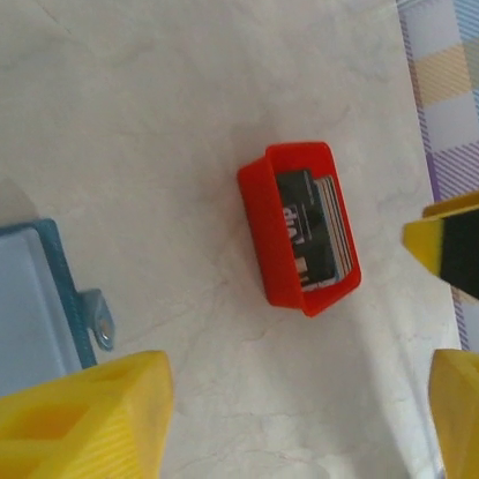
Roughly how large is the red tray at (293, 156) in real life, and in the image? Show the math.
Physical size ≈ 13.0 cm
Opposite edges: (279, 145), (320, 311)
Size in the image = √((320 − 279)² + (311 − 145)²) = 171 px
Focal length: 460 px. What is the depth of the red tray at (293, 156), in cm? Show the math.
Distance from the camera = focal length × physical size ÷ size in the image = 460 × 13.0 ÷ 171 = 35.0 cm
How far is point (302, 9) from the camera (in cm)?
50.3
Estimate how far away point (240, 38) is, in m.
0.401
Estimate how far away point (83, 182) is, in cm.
25.6
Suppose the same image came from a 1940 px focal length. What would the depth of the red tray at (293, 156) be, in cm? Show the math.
Distance from the camera = focal length × physical size ÷ size in the image = 1940 × 13.0 ÷ 171 = 147.5 cm
